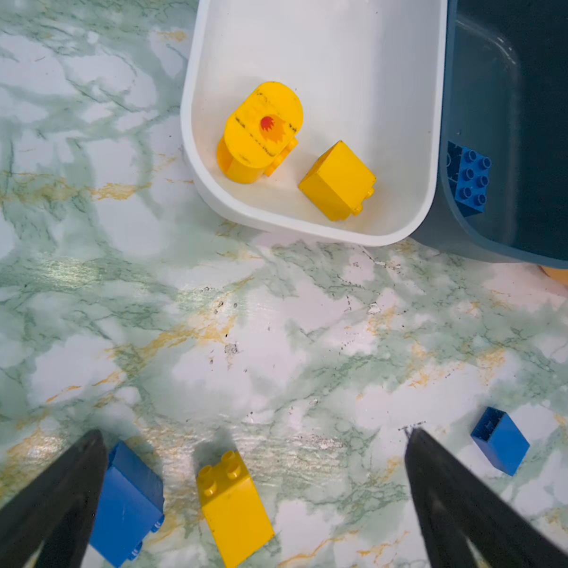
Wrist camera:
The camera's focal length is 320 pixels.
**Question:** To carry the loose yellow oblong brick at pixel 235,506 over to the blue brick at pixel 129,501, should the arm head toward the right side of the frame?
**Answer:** no

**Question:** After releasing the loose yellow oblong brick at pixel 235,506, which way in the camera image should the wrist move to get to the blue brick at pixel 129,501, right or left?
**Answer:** left

